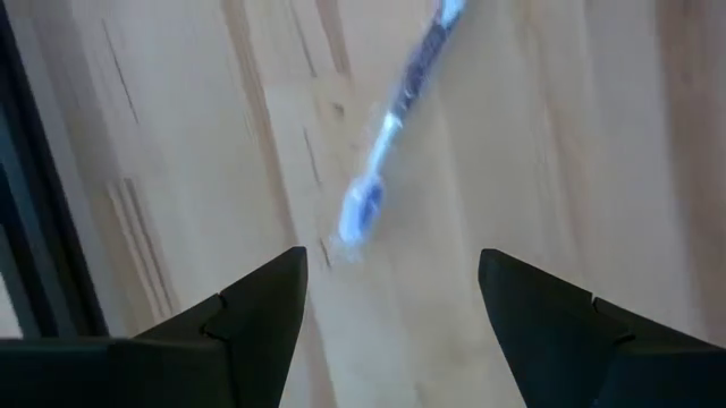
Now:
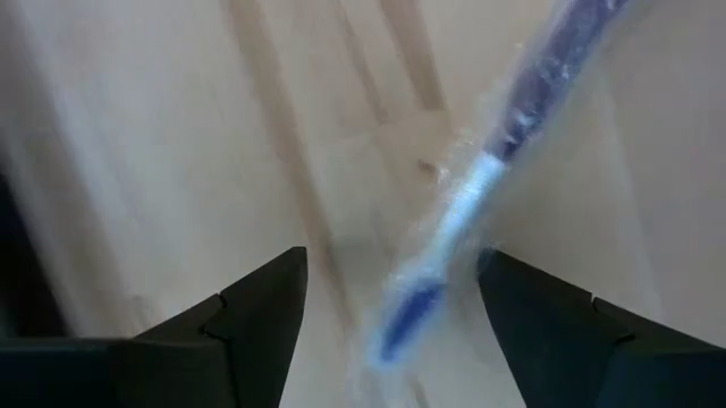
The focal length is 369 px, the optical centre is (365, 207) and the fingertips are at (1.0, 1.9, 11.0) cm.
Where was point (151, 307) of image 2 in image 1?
[139, 186]
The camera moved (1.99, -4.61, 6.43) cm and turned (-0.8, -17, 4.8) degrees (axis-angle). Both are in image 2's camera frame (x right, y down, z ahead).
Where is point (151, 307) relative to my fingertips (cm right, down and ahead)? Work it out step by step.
In image 1: (139, 186)
Lens distortion: small
Without the rotation = (139, 186) rotated by (0.8, 17, -4.8) degrees = (268, 196)
Parallax in x = 268 − 151 = 117 px
Pixels from centre = 268 − 365 = -97 px
Depth = (focal length × move right − pixels from centre × move ahead) / parallax = (369 × 1.99 − (-97) × 6.43) / 117 = (734.31 − (-623.71)) / 117 = 1358.02 / 117 = 11.6 cm
Right of the camera = (x − centre x) × depth / focal length = (151 − 365) × 11.6 / 369 = -6.7 cm
Down from the camera = (y − centre y) × depth / focal length = (307 − 207) × 11.6 / 369 = 3.1 cm
From the fingertips = (right, down, depth) − fingertips = (-6.7, 3.1, 11.6) − (1.0, 1.9, 11.0) = (-7.7, 1.2, 0.6) cm
Would the fingertips close on that exact spot? no
